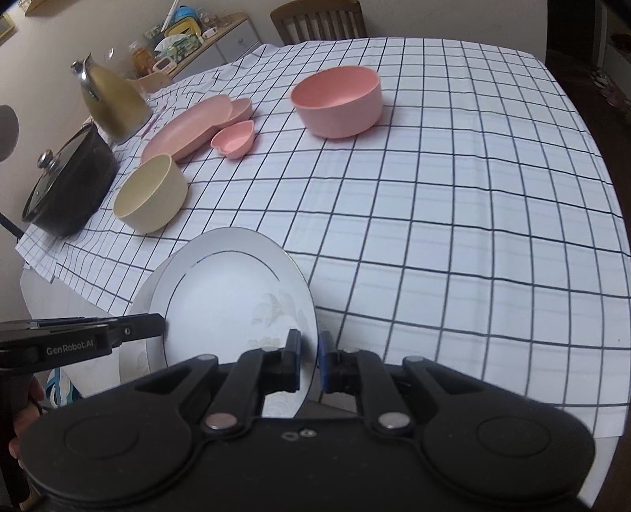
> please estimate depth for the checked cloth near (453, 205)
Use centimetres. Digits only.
24.8
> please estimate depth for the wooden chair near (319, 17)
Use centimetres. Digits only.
90.8
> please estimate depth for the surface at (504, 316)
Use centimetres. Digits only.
18.9
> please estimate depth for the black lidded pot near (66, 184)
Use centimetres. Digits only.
40.3
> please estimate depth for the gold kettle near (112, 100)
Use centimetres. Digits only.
53.4
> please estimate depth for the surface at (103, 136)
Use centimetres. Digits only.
63.0
